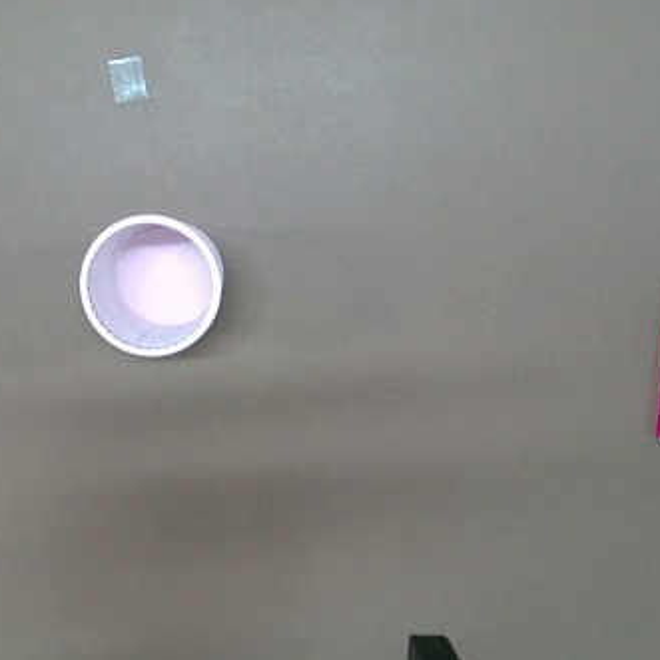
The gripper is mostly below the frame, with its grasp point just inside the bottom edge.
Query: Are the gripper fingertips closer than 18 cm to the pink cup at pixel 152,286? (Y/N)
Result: N
